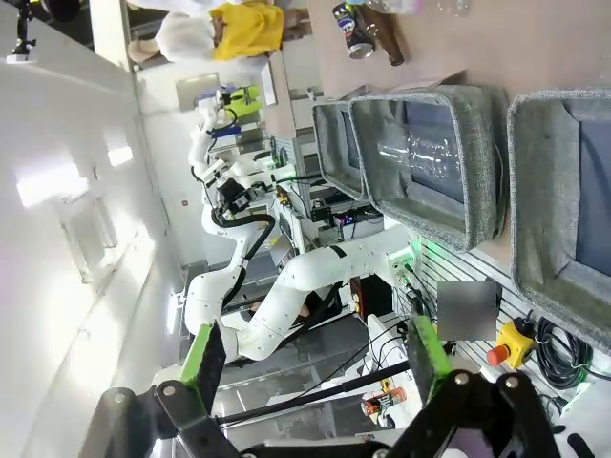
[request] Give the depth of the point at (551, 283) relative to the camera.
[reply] Roughly 1.1 ft from the viewpoint.
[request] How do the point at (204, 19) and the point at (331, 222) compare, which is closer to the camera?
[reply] Closer: the point at (204, 19)
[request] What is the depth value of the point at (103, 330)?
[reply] About 8.0 ft from the camera.
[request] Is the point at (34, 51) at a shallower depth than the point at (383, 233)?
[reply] No
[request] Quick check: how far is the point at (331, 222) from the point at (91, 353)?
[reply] About 6.9 ft, straight-line.
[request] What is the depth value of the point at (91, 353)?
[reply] Around 7.0 ft.
